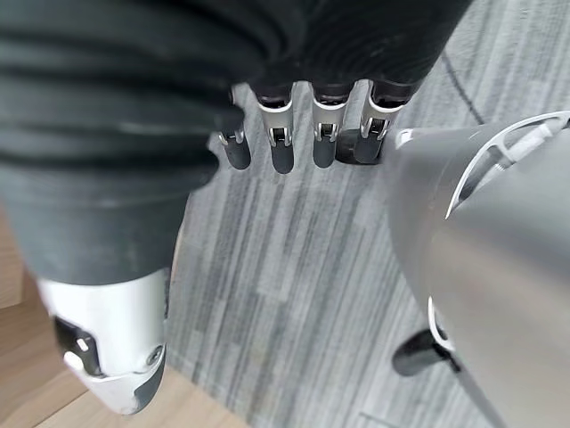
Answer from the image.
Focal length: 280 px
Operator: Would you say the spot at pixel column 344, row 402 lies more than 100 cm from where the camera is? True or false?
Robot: False
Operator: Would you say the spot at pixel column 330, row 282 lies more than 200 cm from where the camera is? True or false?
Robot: False
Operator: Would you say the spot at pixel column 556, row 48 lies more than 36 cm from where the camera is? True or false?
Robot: True
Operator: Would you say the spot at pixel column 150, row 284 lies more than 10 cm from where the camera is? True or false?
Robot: False
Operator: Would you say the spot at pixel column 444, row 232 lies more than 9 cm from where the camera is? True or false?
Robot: True
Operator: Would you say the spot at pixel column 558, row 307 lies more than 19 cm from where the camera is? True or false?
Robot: False
